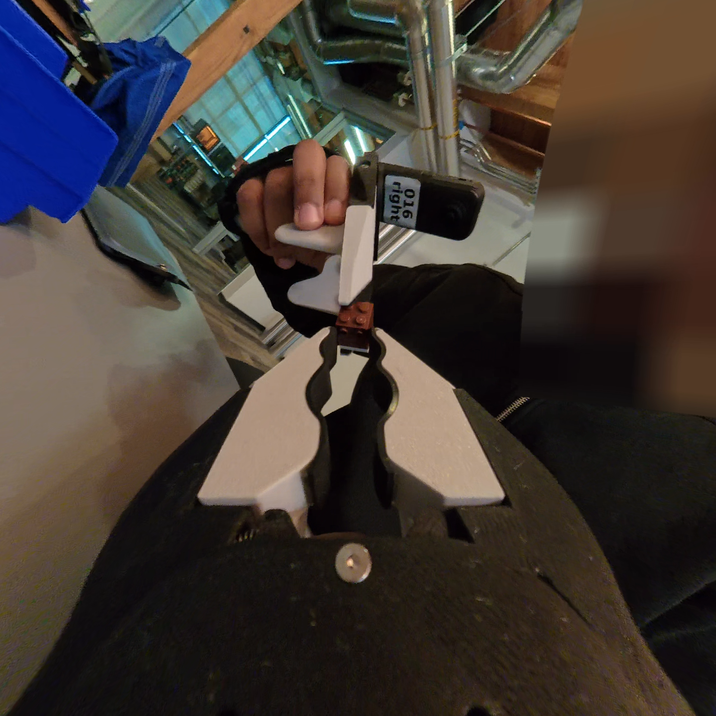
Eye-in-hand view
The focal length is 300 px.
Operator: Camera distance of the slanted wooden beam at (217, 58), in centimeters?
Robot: 198
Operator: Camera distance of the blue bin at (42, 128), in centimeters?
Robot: 18
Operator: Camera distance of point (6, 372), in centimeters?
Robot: 14
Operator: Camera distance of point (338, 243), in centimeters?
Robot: 17
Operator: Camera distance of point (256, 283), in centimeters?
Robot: 307
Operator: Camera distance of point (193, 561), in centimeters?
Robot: 5
